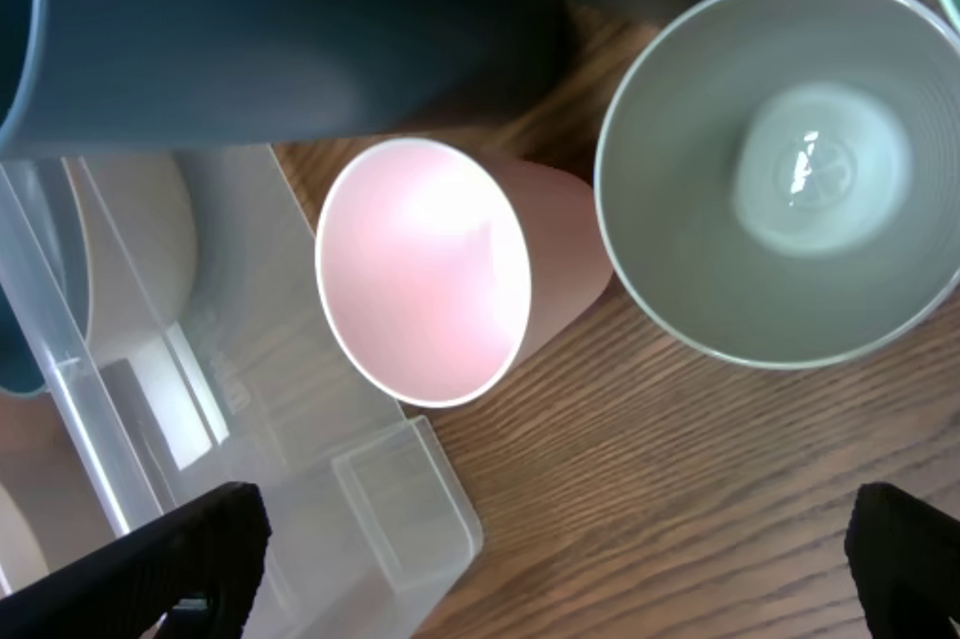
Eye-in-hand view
the pale cup seen at column 801, row 167 vertical offset from gripper line, gripper frame: 0.028 m up
lateral correction for the pink cup seen at column 431, row 270: Left
gripper approach offset of the pale cup seen at column 801, row 167: 0.120 m
the pale cup seen at column 801, row 167 lateral offset from the gripper axis: 0.078 m to the right
